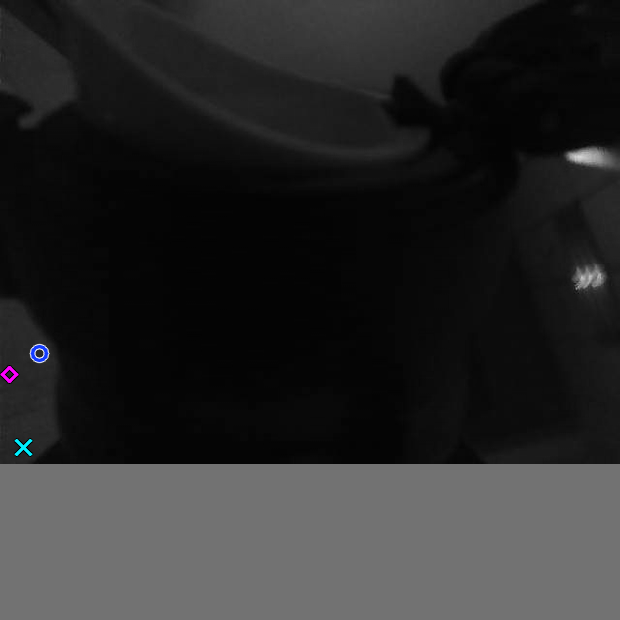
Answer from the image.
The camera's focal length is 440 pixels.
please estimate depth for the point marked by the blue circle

Roughly 39.4 cm.

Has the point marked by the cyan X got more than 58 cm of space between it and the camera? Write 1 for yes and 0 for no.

0

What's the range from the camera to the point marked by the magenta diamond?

35.3 cm, roughly.

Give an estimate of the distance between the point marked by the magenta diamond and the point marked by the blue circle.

Roughly 4.2 cm.

